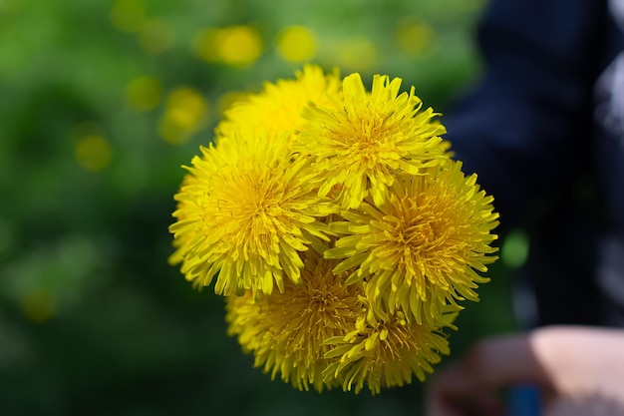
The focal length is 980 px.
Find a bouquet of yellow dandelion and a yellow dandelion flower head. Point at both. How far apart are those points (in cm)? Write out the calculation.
Bouquet of yellow dandelion: at (334, 230), depth ≈ 26.1 cm
Yellow dandelion flower head: at (421, 242), depth ≈ 26.2 cm
Gap in the image plane ≈ 2.3 cm
Depth gap = 26.2 - 26.1 = 0.1 cm
Straight-line distance = √(gap in the image plane² + depth gap²) = √(2.3² + 0.1²) = 2.3 cm
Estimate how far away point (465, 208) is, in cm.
26.5
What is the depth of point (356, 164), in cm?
26.3
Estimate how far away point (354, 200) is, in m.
0.26
